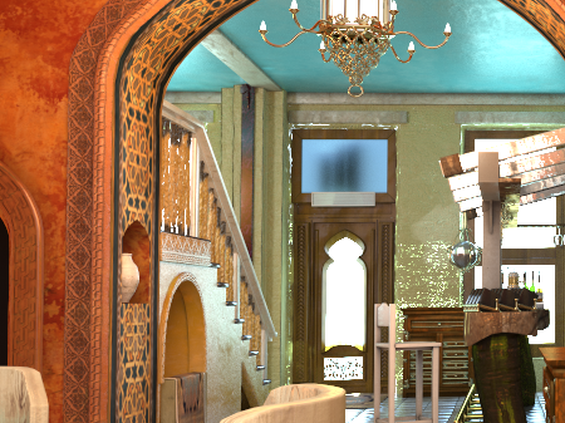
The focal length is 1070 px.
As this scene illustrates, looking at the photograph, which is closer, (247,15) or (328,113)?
(247,15)

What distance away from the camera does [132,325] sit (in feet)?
29.8

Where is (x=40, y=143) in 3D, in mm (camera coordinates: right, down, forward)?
(-1680, -480, 8821)

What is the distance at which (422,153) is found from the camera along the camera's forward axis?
16.1m

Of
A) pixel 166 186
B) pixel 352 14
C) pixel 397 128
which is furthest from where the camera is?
pixel 397 128

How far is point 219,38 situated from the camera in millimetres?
13219

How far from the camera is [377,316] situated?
10445mm

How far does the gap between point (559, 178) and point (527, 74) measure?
234 centimetres

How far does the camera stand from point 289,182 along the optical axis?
16.5 m

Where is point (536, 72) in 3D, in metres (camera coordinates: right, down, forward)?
(3.28, -1.91, 14.28)

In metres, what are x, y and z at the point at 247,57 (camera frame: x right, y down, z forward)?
(-0.40, -1.91, 14.25)

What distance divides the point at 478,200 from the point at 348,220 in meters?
3.81

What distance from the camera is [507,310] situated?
31.6ft

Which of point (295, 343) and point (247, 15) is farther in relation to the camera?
point (295, 343)

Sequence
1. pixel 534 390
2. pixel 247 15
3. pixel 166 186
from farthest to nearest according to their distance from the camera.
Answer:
pixel 534 390 → pixel 247 15 → pixel 166 186

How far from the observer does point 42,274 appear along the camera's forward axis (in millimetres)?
8722

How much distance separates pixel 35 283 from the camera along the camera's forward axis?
870cm

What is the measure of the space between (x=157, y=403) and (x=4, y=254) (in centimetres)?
169

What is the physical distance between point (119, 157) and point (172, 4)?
1227 millimetres

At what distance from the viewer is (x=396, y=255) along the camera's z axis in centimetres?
1606

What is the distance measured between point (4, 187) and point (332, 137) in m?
8.14

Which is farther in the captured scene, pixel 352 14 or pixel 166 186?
pixel 166 186

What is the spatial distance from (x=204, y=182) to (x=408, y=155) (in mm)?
5227
